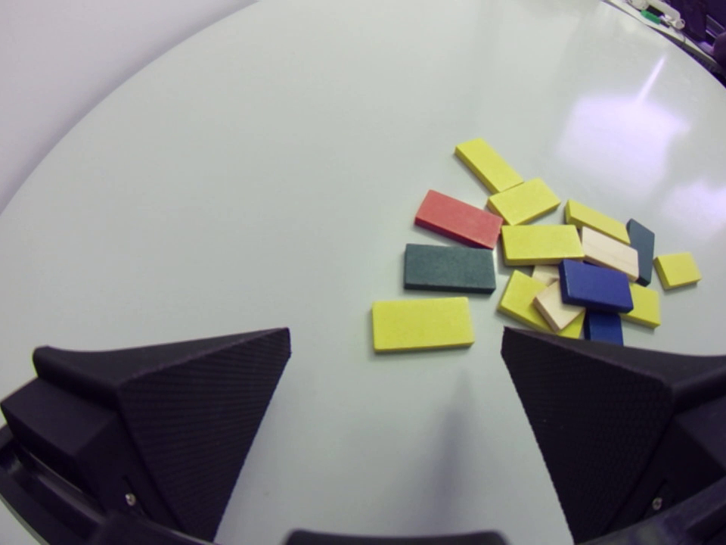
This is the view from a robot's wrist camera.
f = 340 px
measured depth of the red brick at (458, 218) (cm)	16.4
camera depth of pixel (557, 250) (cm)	14.8
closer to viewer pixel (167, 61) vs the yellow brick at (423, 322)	yellow brick at (423, 322)
